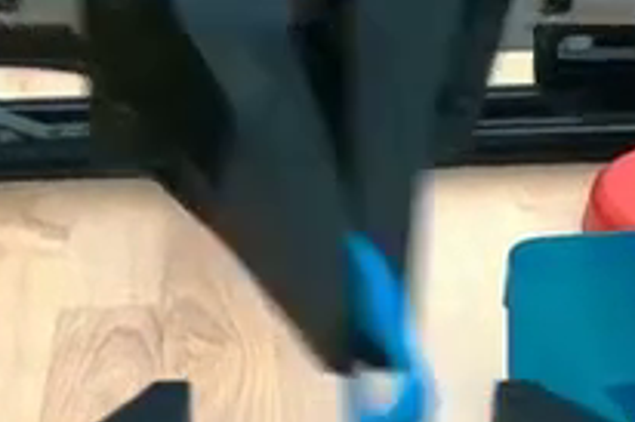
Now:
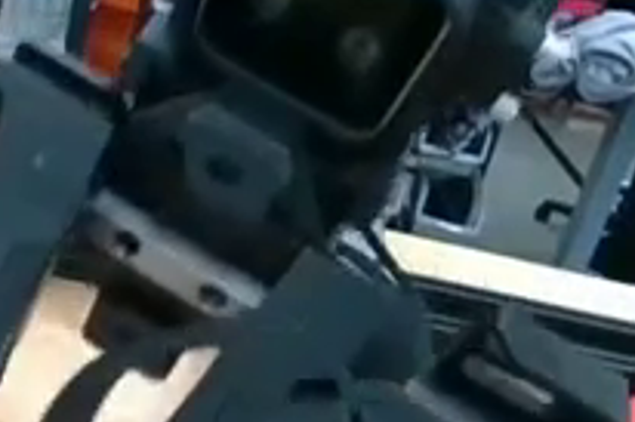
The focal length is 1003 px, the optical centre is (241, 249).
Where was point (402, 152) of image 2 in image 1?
moved
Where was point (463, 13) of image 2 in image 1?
moved
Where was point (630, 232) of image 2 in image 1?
hidden
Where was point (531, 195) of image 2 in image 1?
hidden
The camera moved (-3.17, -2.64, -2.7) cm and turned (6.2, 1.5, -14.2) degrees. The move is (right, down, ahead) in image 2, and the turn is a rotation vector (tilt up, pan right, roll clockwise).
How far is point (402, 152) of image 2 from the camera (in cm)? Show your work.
Match in image 1: it moved, so can't triangulate
Depth by eye ≈ 19.8 cm
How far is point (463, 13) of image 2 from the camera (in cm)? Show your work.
Match in image 1: it moved, so can't triangulate
Depth by eye ≈ 17.2 cm
